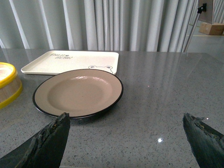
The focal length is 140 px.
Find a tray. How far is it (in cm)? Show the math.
Position in the image: (71, 61)
Edge pixels: (30, 62), (117, 62)
Apparent size = 117 - 30 = 87 px
True size: about 37.5 cm
Depth = focal length * true size / apparent size = 140 * 37.5 / 87 = 60.3 cm
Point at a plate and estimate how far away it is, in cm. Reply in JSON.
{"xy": [78, 92], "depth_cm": 38.5}
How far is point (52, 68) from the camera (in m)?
0.575
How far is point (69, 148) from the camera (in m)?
0.262
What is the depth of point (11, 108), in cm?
36.0
